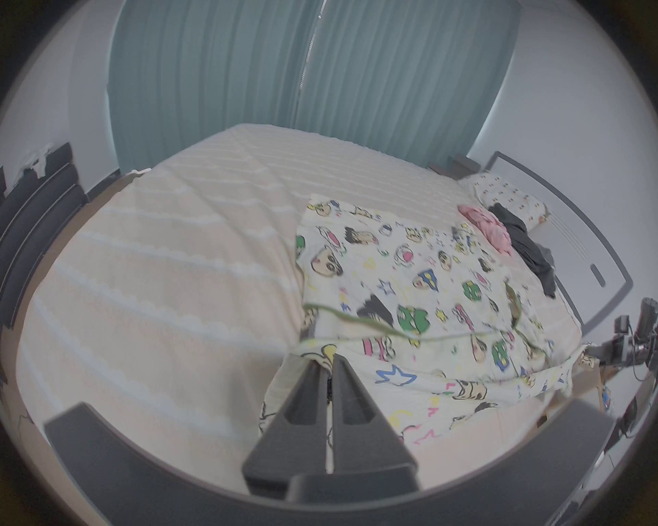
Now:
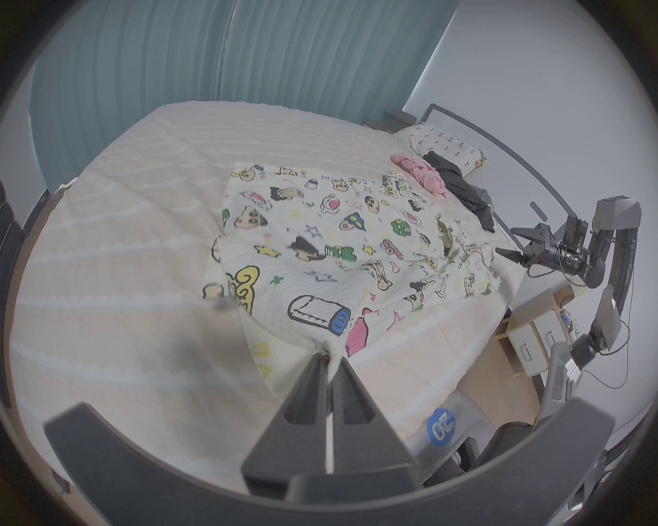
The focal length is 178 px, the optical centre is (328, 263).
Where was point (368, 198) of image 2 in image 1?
[441, 253]
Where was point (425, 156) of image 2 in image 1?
[490, 208]
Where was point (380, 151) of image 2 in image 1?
[447, 199]
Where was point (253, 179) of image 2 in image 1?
[328, 215]
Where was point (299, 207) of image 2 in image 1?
[373, 255]
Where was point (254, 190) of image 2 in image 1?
[329, 228]
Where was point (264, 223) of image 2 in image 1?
[340, 272]
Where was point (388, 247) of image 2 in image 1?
[460, 314]
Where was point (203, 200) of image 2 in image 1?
[277, 228]
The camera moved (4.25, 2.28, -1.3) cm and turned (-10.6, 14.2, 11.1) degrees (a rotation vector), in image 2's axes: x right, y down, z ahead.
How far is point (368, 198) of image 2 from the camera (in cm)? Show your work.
Match in image 1: (441, 253)
Lens distortion: too large to triangulate
Depth by eye ≈ 36.5 cm
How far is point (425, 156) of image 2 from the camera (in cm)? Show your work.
Match in image 1: (490, 208)
Lens distortion: too large to triangulate
Depth by eye ≈ 84.5 cm
